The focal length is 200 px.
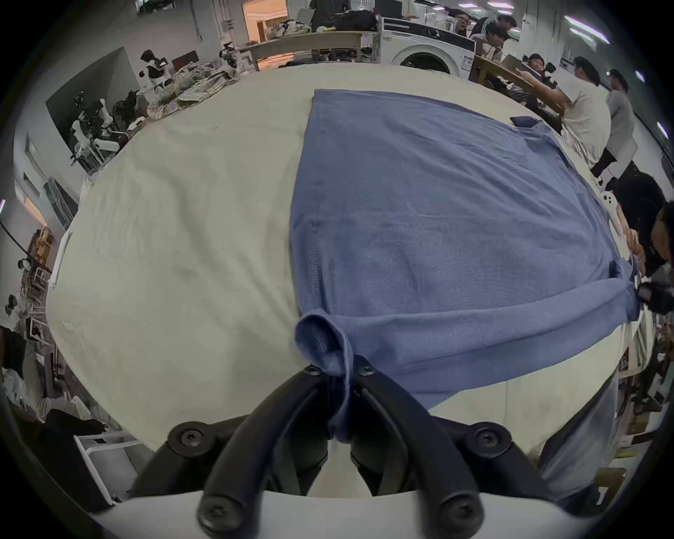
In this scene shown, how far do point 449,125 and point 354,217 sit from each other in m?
0.216

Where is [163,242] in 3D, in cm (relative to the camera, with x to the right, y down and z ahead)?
(-16.3, -2.6, 13.9)

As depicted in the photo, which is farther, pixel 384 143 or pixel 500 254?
pixel 384 143

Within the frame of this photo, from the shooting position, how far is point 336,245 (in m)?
0.131

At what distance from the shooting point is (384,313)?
0.379ft

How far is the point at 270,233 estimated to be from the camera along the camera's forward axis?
0.141 metres

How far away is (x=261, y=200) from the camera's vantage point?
5.92 inches

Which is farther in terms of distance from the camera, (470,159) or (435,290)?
(470,159)

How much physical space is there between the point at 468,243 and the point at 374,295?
8.9 centimetres

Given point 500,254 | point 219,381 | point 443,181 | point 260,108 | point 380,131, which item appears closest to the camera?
point 219,381

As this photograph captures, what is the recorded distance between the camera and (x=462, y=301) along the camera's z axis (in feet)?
0.392

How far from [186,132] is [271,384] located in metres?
0.430

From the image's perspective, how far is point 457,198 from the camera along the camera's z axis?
14.6 cm

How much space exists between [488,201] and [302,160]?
0.593ft

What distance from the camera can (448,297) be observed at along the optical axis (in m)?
0.120

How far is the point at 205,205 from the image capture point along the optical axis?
153 millimetres

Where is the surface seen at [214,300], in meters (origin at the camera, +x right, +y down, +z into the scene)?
(-0.086, 0.021, 0.122)

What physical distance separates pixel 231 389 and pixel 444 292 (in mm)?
156

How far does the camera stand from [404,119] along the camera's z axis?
0.194 meters

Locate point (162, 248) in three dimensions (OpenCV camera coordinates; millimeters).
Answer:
(-160, -20, 137)

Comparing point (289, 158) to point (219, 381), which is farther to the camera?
point (289, 158)

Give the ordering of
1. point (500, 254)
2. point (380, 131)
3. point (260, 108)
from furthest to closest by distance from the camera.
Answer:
1. point (260, 108)
2. point (380, 131)
3. point (500, 254)

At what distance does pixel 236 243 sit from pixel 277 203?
0.148ft
